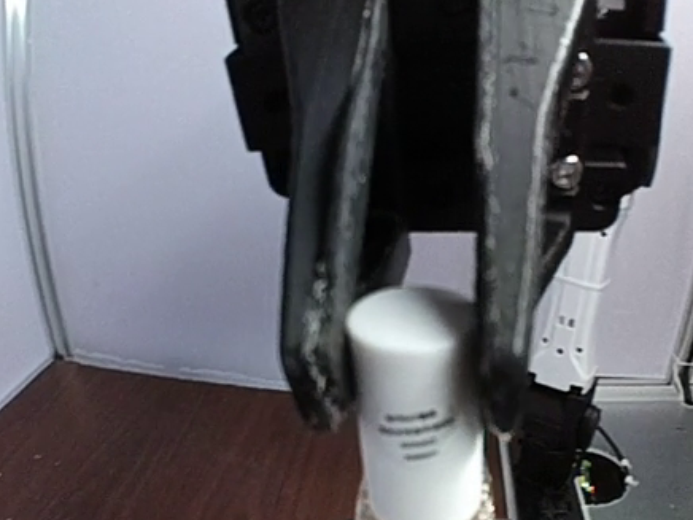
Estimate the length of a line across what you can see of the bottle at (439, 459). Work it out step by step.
Actual size ≈ 1.6 cm
Edges: (363, 461), (484, 459)
Apparent size = √((484 - 363)² + (461 - 459)²) = 121 px
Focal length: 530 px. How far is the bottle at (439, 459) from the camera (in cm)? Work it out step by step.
Depth = focal length × actual size / apparent size = 530 × 1.6 / 121 = 7.0 cm
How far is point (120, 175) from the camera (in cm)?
68.1
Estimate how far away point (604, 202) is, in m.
0.118
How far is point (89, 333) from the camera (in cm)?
76.7
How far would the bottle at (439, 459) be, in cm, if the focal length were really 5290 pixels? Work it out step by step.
Depth = focal length × actual size / apparent size = 5290 × 1.6 / 121 = 70.0 cm
